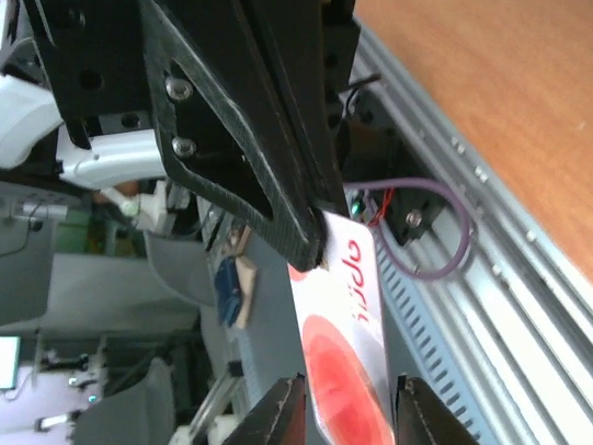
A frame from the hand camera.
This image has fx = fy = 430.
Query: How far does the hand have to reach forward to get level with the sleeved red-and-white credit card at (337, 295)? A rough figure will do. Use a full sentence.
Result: The forward offset of the sleeved red-and-white credit card at (337, 295) from the gripper's fingertips along the approach axis is 0.02 m.
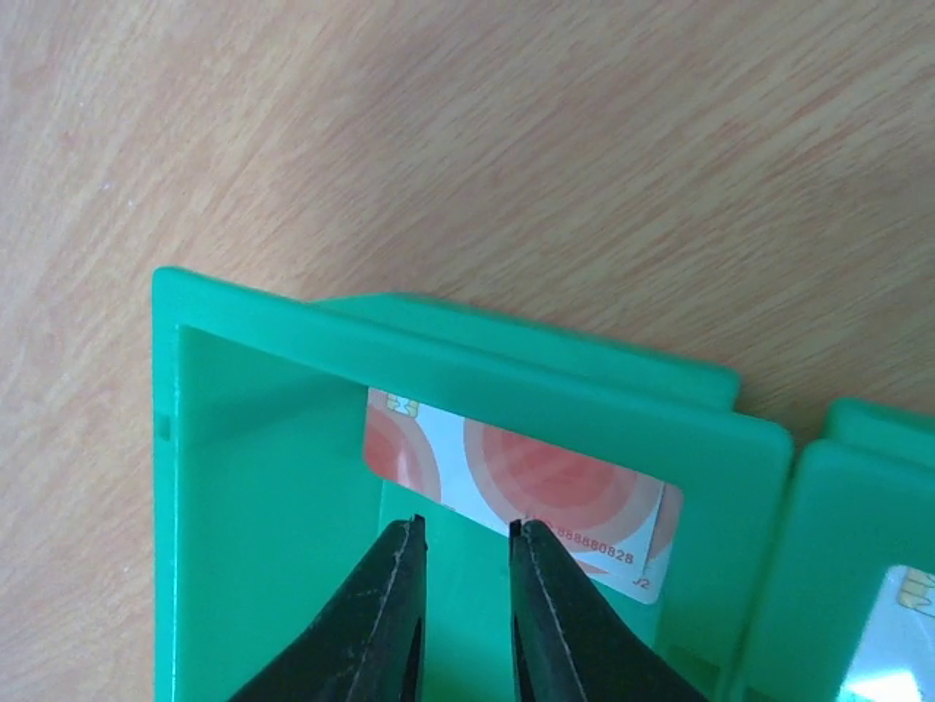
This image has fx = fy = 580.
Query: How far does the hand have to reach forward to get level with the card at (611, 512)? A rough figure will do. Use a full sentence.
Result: The forward offset of the card at (611, 512) from the gripper's fingertips along the approach axis is 0.04 m.
